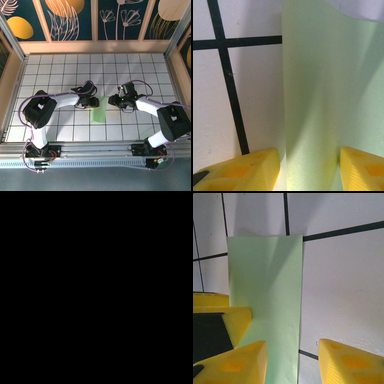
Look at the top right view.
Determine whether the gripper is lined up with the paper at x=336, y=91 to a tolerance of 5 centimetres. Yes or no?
Yes
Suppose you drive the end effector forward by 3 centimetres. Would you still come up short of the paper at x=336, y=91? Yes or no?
No
